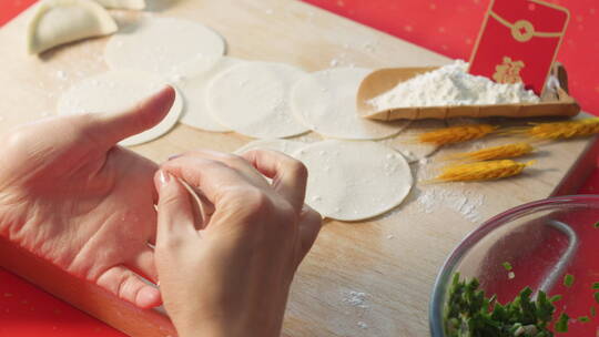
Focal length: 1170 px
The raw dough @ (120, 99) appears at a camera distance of 34.3 in.
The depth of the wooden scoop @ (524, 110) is 33.7 in.
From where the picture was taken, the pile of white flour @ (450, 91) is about 33.5 in away.
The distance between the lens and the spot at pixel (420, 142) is 33.6 in.
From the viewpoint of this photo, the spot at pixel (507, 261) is 28.6 in away.
